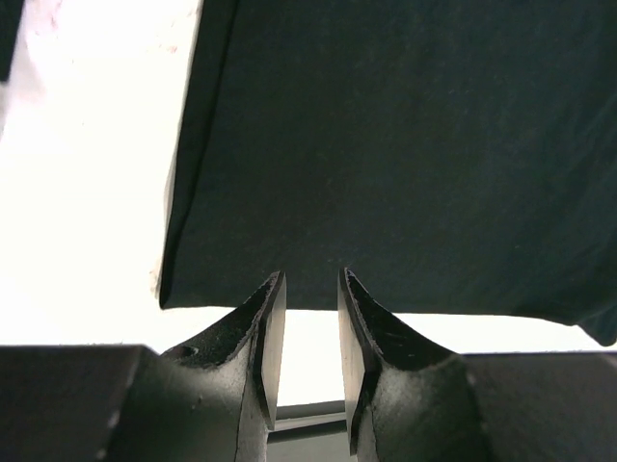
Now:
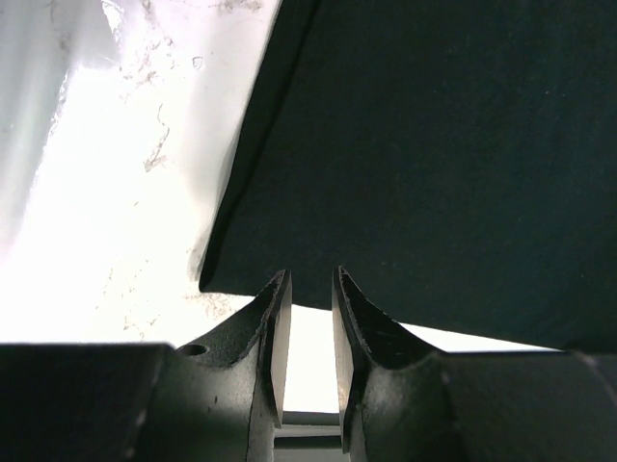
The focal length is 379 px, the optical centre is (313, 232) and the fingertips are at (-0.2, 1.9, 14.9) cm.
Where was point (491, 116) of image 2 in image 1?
[404, 118]
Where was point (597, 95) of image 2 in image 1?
[497, 88]
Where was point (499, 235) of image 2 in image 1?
[433, 220]
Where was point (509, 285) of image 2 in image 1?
[450, 264]
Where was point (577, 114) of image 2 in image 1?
[483, 105]
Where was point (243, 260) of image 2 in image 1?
[198, 275]
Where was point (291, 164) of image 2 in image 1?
[228, 183]
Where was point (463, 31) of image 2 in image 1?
[365, 48]
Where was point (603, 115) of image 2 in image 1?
[506, 104]
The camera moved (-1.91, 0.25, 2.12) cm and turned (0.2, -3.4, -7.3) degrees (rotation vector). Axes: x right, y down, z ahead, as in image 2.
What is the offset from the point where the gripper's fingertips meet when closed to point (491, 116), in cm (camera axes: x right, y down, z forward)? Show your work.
In image 1: (404, 118)
Lens distortion: small
Without the rotation = (404, 118) rotated by (-0.2, 3.4, 7.3) degrees = (442, 132)
Shift in x = 442 - 491 = -49 px
Pixels from centre = 442 - 313 = 129 px
Depth = (focal length · move right - pixels from centre · move ahead) / shift = (379 · (-1.91) - 129 · 2.12) / (-49) = (-723.89 - 273.48) / (-49) = -997.37 / (-49) = 20.4 cm
Right of the camera = (x - centre x) · depth / focal length = (491 - 313) · 20.4 / 379 = 9.6 cm
Down from the camera = (y - centre y) · depth / focal length = (116 - 232) · 20.4 / 379 = -6.2 cm
From the fingertips = (right, down, depth) - fingertips = (9.6, -6.2, 20.4) - (-0.2, 1.9, 14.9) = (9.8, -8.1, 5.5) cm
If I closed now, would that point be between the fingertips? no
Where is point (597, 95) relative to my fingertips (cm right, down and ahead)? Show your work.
In image 1: (497, 88)
Lens distortion: small
Without the rotation = (497, 88) rotated by (-0.2, 3.4, 7.3) degrees = (543, 112)
Shift in x = 543 - 597 = -54 px
Pixels from centre = 543 - 313 = 230 px
Depth = (focal length · move right - pixels from centre · move ahead) / shift = (379 · (-1.91) - 230 · 2.12) / (-54) = (-723.89 - 487.6) / (-54) = -1211.49 / (-54) = 22.4 cm
Right of the camera ≈ 17.0 cm
Down from the camera ≈ -8.2 cm
From the fingertips = (right, down, depth) - fingertips = (17.0, -8.2, 22.4) - (-0.2, 1.9, 14.9) = (17.2, -10.1, 7.5) cm
If I closed now, would that point be between the fingertips? no
